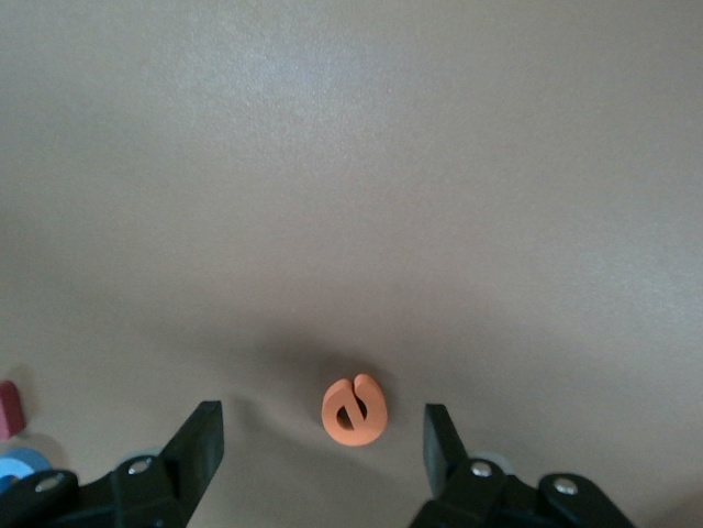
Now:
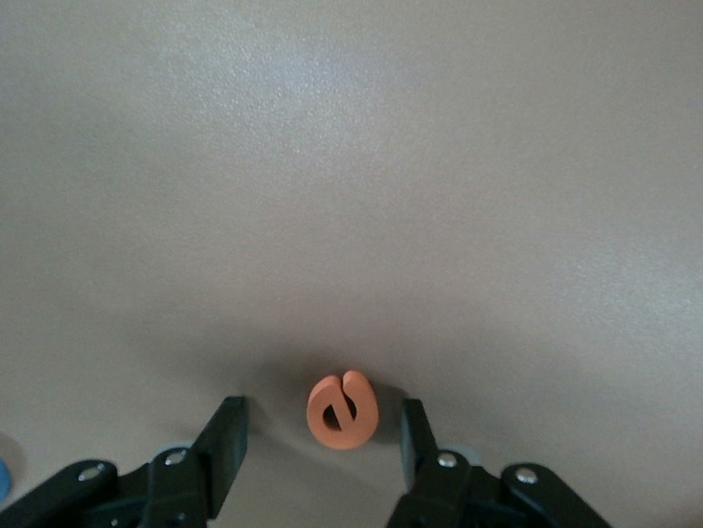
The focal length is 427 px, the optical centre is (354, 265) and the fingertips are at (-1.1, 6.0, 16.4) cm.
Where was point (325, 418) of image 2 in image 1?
[338, 418]
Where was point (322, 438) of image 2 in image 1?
[336, 436]
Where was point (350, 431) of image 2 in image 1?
[362, 429]
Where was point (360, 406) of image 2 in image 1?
[371, 406]
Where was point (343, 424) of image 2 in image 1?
[355, 423]
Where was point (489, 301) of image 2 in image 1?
[493, 294]
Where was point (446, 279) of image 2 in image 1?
[450, 274]
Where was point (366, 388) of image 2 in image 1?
[376, 391]
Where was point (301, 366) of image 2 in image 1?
[311, 356]
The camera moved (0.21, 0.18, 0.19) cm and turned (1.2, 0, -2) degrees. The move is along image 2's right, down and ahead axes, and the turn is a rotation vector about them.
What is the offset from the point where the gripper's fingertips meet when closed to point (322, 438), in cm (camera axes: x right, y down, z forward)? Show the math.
Match in image 1: (336, 436)
Lens distortion: small
Without the rotation = (336, 436) rotated by (-1.2, 0, 2) degrees = (330, 446)
Shift in x = 330 − 322 = 8 px, too small to triangulate
Depth ≈ 15.3 cm
Right of the camera = (x − centre x) × depth ÷ focal length = (322 − 354) × 15.3 ÷ 427 = -1.1 cm
Down from the camera = (y − centre y) × depth ÷ focal length = (438 − 265) × 15.3 ÷ 427 = 6.2 cm
From the fingertips = (right, down, depth) − fingertips = (-1.1, 6.2, 15.3) − (-1.1, 6.0, 16.4) = (0.0, 0.2, -1.1) cm
Would closing now pinch that exact spot? yes
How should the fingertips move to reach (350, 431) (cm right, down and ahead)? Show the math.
Match in image 1: (362, 429)
Lens distortion: small
Without the rotation = (362, 429) rotated by (-1.2, 0, 2) degrees = (356, 440)
Shift in y = 440 − 431 = 9 px, too small to triangulate
Depth ≈ 15.3 cm
Right of the camera = (x − centre x) × depth ÷ focal length = (350 − 354) × 15.3 ÷ 427 = -0.1 cm
Down from the camera = (y − centre y) × depth ÷ focal length = (431 − 265) × 15.3 ÷ 427 = 5.9 cm
From the fingertips = (right, down, depth) − fingertips = (-0.1, 5.9, 15.3) − (-1.1, 6.0, 16.4) = (1.0, -0.1, -1.1) cm
Would closing now pinch that exact spot? yes
